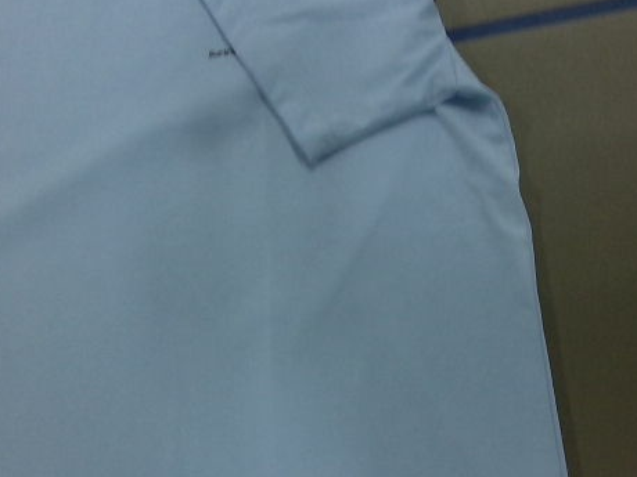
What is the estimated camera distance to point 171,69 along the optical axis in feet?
1.35

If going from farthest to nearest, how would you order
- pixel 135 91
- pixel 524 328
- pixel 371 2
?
pixel 135 91 > pixel 371 2 > pixel 524 328

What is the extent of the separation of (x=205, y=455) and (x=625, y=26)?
0.33 m

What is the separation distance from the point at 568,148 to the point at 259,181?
176mm

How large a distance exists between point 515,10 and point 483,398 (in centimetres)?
22.1

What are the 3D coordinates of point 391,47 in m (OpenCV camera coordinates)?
(0.043, -0.114, 0.373)

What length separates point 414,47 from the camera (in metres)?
0.37

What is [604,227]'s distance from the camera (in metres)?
0.33

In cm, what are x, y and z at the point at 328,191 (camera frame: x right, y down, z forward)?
(0.6, -2.7, 36.8)

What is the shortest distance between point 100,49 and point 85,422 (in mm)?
235

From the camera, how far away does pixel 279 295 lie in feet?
1.19

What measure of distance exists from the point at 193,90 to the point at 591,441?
302 mm

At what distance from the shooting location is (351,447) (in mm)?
337

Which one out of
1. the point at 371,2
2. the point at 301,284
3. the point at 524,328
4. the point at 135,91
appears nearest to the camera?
the point at 524,328

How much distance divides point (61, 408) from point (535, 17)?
35.5 centimetres

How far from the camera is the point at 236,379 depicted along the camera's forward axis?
36.0 centimetres

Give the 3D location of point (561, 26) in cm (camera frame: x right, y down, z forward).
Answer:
(13.9, -12.2, 35.2)

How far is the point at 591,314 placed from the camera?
0.32m

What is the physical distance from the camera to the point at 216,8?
0.41 meters

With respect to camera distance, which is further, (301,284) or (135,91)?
(135,91)

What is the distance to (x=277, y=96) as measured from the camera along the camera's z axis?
1.260ft

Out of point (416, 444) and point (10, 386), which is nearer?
point (416, 444)

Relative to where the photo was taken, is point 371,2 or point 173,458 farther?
point 371,2
